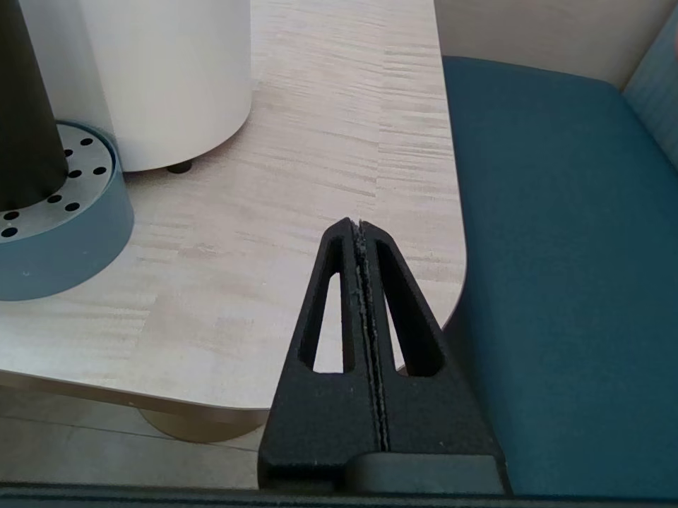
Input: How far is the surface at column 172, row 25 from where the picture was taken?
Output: 271 millimetres
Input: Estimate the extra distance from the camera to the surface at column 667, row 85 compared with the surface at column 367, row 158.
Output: 656 millimetres
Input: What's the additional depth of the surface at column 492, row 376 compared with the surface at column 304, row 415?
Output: 506 millimetres
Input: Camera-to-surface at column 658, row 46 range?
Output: 1078 millimetres
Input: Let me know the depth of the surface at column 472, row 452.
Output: 69 millimetres
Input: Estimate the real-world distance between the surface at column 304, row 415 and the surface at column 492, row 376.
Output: 558 millimetres
